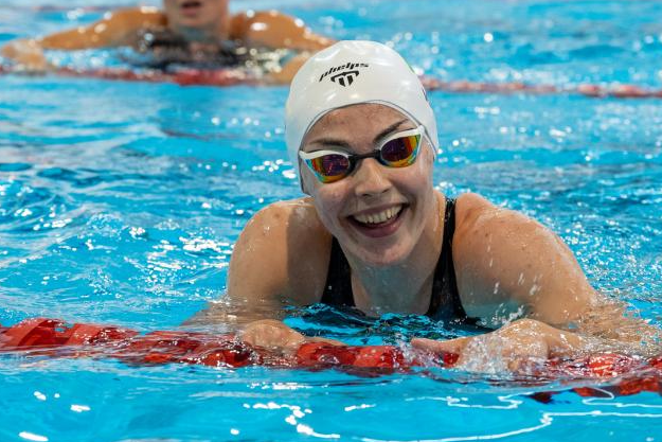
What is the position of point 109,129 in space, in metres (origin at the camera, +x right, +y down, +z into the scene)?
(-0.78, -0.32, 5.61)

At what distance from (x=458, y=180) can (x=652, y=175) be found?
1.98ft

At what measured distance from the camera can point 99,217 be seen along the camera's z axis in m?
4.52

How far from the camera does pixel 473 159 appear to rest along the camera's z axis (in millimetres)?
5193

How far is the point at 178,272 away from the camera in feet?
13.3

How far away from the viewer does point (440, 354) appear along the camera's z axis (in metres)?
3.03

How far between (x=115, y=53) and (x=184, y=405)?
4060 mm

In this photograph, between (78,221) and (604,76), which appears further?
(604,76)

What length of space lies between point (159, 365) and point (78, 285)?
90cm

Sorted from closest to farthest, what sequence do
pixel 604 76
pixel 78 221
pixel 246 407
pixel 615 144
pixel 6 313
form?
pixel 246 407, pixel 6 313, pixel 78 221, pixel 615 144, pixel 604 76

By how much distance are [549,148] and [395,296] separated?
7.07ft

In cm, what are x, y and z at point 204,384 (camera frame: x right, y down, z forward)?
(-24, 31, 302)

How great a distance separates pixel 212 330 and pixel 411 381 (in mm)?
465

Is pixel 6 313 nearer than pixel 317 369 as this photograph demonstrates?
No

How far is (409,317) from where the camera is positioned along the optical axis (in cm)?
333

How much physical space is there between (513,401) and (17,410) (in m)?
0.89

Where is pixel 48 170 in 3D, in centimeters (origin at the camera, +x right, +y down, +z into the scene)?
(-89, -16, 500)

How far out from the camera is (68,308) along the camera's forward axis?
375cm

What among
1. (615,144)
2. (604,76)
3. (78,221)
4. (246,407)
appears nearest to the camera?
(246,407)

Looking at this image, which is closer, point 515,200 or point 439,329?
point 439,329

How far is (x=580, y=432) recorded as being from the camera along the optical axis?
282cm

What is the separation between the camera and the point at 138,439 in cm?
280

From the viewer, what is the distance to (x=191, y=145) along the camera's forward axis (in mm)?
5383
